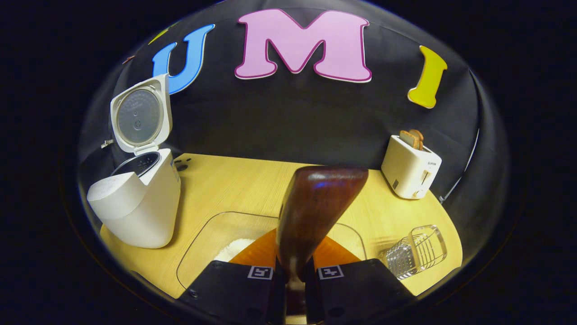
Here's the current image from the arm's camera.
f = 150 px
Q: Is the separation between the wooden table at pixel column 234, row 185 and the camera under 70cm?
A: Yes
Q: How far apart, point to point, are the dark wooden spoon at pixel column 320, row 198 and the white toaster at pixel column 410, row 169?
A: 39.8cm
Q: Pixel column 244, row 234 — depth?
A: 25.7cm
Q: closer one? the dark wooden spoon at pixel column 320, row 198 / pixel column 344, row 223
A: The dark wooden spoon at pixel column 320, row 198
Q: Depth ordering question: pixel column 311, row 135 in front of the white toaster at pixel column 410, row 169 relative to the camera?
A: No
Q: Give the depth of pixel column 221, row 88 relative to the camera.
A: 32.4cm
